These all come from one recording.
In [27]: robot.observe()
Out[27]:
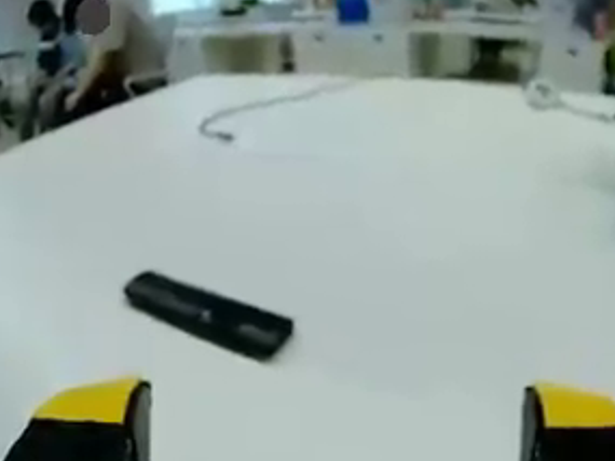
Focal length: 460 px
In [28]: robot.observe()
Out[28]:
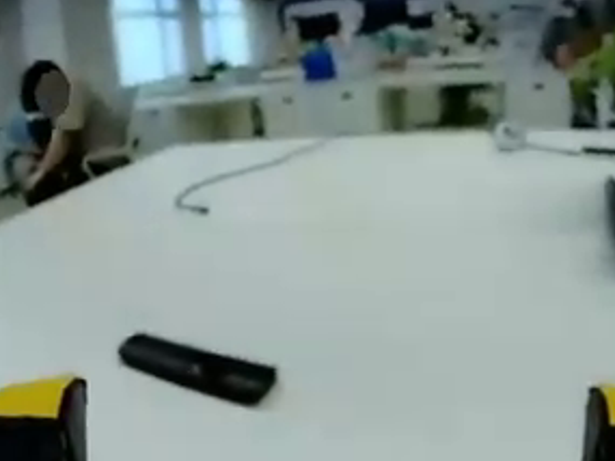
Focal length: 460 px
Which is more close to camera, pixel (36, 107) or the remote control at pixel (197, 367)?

When pixel (36, 107) and the remote control at pixel (197, 367) are compared by distance to the camera, the closer is the remote control at pixel (197, 367).

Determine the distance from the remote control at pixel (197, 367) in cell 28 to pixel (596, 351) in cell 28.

The estimated distance from pixel (596, 351) in cell 28 to the remote control at pixel (197, 367) in cell 28 is 32.0 cm.

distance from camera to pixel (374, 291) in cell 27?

The estimated depth of pixel (374, 291) in cell 27 from the camera is 36.5 cm.

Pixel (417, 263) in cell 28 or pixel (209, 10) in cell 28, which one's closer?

In the comparison between pixel (209, 10) in cell 28 and pixel (417, 263) in cell 28, the closer to the camera is pixel (417, 263) in cell 28.

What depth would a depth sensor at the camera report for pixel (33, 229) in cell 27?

The z-distance from the camera to pixel (33, 229) in cell 27 is 49.1 cm.

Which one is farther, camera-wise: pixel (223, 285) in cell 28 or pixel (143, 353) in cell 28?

Between pixel (223, 285) in cell 28 and pixel (143, 353) in cell 28, the greater distance from the camera belongs to pixel (223, 285) in cell 28.

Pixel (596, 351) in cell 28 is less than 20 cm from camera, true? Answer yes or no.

no

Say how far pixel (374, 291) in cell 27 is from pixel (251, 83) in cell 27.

The vector from pixel (374, 291) in cell 27 to pixel (251, 83) in cell 27 has a length of 94.1 cm.

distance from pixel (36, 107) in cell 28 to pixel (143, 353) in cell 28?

The 3D distance between pixel (36, 107) in cell 28 and pixel (143, 353) in cell 28 comes to 254.0 cm.

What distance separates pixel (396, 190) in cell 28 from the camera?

Measured from the camera, pixel (396, 190) in cell 28 is 73.4 cm away.

